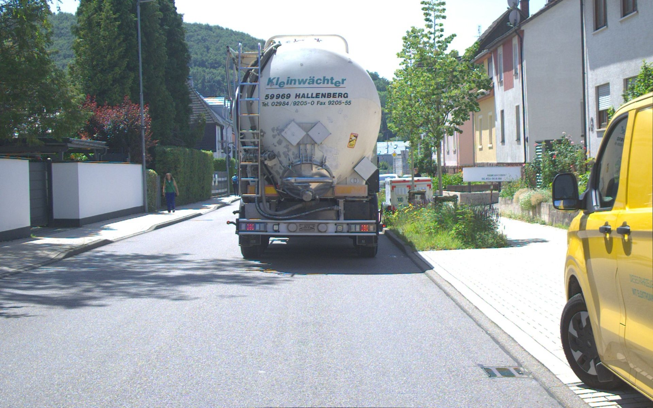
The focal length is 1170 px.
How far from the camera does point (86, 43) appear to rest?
5415 cm

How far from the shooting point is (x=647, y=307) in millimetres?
6346

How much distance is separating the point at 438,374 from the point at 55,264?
12.9 m

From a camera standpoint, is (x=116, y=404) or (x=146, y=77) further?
(x=146, y=77)

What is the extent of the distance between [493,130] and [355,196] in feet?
142

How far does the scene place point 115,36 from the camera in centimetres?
5516

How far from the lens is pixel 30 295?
49.4 feet

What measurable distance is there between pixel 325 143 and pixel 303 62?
4.47 feet

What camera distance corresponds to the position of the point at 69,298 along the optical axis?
14.5m

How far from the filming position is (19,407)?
7.62m

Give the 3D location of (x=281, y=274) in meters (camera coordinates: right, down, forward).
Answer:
(-0.65, 1.14, 17.86)

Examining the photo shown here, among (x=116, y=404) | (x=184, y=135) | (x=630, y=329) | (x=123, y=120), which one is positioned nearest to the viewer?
(x=630, y=329)

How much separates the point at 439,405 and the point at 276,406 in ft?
3.58

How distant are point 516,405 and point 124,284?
9679 millimetres

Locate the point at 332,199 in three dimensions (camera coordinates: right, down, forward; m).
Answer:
(0.15, -0.02, 21.57)

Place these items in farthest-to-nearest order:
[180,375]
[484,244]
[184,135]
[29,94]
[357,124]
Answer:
1. [184,135]
2. [29,94]
3. [484,244]
4. [357,124]
5. [180,375]

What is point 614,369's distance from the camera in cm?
752

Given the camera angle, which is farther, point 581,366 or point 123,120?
point 123,120

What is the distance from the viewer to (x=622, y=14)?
3290 centimetres

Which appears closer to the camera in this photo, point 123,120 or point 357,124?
point 357,124

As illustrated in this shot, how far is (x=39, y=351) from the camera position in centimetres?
1016

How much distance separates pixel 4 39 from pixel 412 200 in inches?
494

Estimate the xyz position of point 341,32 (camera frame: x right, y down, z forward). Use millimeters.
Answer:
(283, -2757, 19334)
